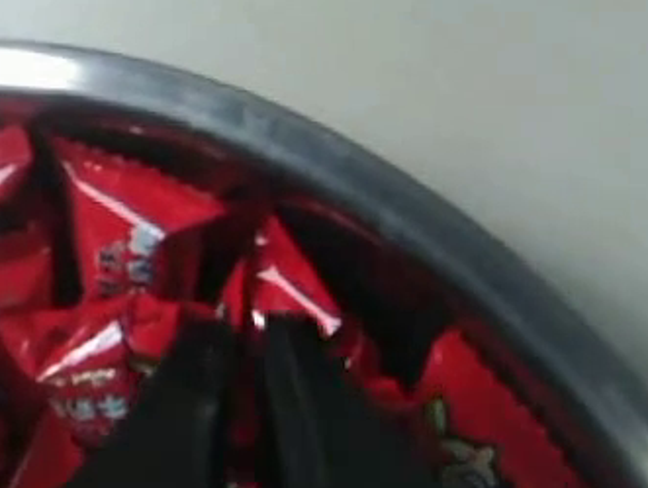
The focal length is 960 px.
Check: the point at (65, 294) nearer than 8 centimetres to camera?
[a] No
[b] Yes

a

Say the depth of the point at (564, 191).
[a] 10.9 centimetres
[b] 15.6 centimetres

b

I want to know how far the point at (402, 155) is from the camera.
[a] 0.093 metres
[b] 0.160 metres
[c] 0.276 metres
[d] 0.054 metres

b

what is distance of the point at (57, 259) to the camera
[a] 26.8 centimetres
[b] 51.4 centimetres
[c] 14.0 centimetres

c

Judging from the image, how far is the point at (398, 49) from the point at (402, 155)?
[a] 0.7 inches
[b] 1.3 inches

a

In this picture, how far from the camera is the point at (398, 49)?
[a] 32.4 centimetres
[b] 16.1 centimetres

b

